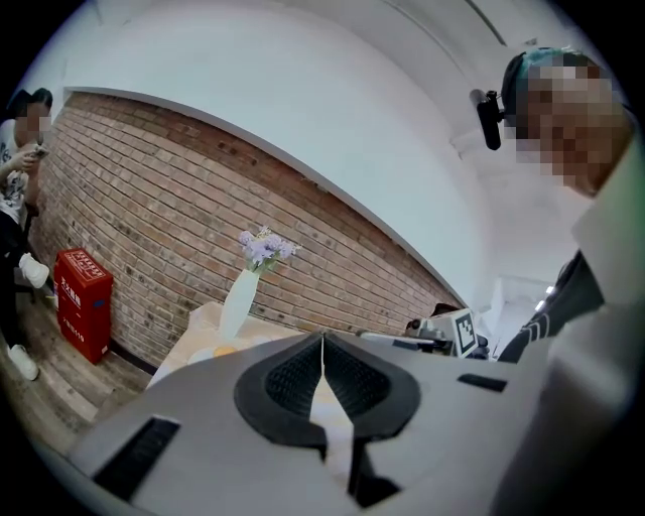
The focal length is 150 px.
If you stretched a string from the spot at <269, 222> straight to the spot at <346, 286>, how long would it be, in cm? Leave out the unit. 56.6
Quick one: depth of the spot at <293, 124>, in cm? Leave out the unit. 55.8
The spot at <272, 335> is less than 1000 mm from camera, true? Yes.
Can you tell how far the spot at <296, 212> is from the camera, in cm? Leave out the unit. 74.9
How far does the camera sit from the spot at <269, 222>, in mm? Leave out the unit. 704
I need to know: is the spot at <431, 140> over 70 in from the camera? No.
